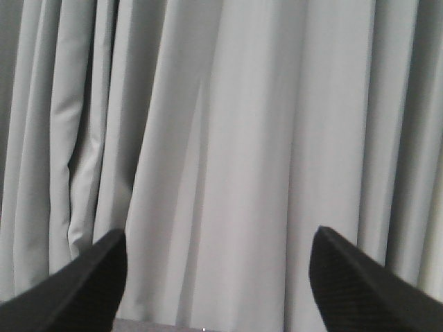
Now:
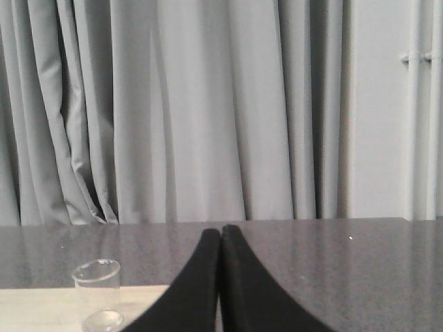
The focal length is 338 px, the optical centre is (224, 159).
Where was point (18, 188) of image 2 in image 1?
out of view
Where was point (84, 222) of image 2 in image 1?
hidden
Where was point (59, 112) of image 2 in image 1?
[67, 166]
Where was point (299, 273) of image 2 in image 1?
out of view
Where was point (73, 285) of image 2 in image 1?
out of view
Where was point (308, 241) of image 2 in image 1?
out of view
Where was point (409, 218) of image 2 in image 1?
out of view
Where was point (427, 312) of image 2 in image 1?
out of view
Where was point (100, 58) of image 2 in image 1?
[132, 107]
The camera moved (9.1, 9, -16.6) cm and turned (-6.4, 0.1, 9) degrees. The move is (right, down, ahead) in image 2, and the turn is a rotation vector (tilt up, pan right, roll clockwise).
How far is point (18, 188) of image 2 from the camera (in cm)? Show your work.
Match in image 1: out of view, so can't triangulate
Depth by eye: about 80.9 cm
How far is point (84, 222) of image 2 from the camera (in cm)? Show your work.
Match in image 1: hidden, so can't triangulate
Depth by eye: about 79.7 cm
